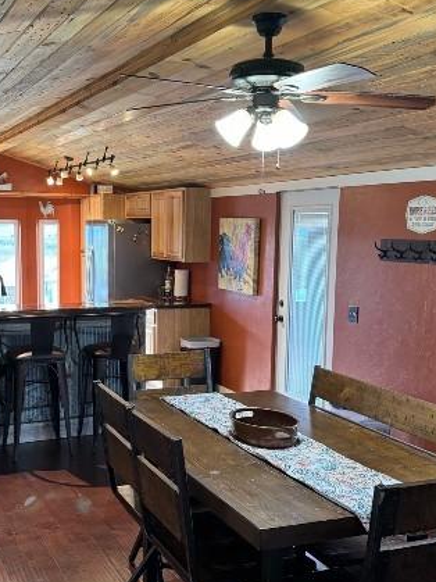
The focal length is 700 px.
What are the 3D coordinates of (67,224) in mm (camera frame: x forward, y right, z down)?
(8808, -1907, -840)

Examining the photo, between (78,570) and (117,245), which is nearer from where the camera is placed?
(78,570)

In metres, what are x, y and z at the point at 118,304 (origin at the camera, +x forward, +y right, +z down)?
(5.48, -0.78, 0.11)

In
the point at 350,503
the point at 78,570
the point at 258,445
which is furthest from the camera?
the point at 78,570

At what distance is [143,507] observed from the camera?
8.31 feet

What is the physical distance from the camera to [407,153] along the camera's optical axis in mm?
4218

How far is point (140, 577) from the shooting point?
3056 mm

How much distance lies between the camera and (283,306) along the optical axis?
5948 mm

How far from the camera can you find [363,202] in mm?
4937

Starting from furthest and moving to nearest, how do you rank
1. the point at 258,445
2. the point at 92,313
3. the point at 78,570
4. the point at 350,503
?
the point at 92,313 > the point at 78,570 > the point at 258,445 > the point at 350,503

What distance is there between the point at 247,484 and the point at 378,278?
2805mm

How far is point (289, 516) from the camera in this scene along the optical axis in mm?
2013

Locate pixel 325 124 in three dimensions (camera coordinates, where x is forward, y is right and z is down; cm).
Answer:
(381, 56, -88)

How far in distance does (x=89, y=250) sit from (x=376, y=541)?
6435 mm

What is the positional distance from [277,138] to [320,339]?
324 centimetres

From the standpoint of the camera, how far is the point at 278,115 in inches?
92.7

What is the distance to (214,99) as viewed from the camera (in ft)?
7.88

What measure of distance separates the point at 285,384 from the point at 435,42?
3828mm

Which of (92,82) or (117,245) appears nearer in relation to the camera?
(92,82)

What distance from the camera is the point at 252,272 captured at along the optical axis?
20.4ft

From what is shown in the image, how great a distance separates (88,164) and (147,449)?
4350mm

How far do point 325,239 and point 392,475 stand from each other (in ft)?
10.5

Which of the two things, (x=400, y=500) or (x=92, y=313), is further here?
(x=92, y=313)
